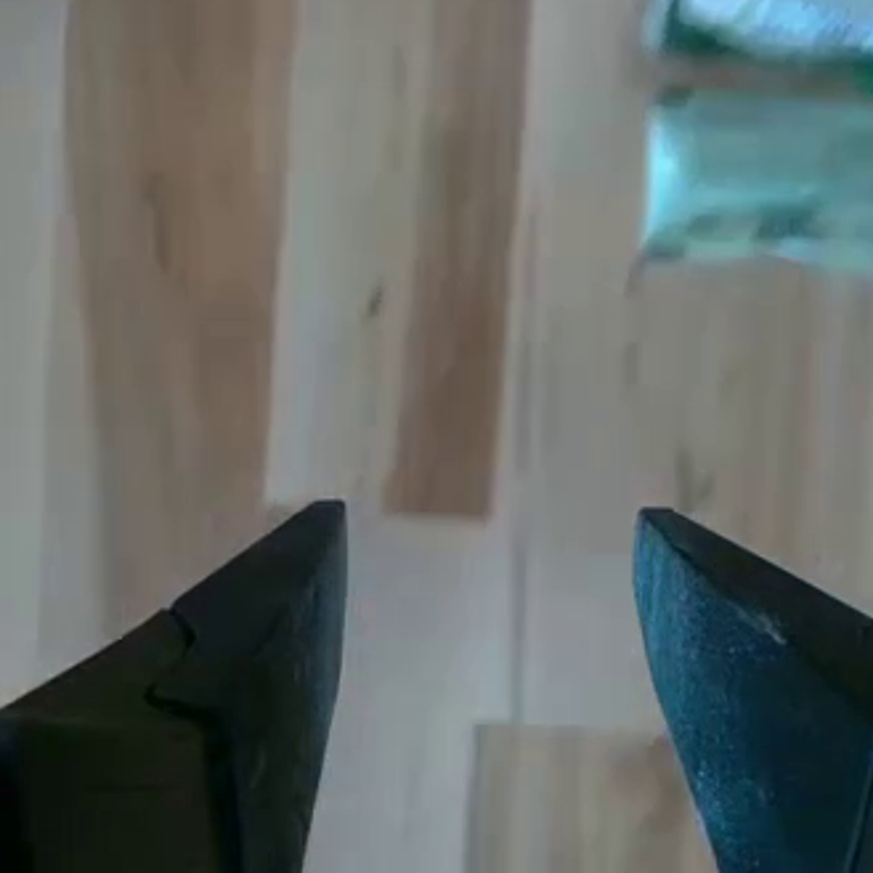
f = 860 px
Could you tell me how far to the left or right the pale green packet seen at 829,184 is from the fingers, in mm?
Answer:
66 mm right to line up with the pale green packet seen at 829,184.
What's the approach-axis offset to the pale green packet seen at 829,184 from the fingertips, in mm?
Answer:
Something like 70 mm.
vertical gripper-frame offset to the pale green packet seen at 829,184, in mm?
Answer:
Move 39 mm up.
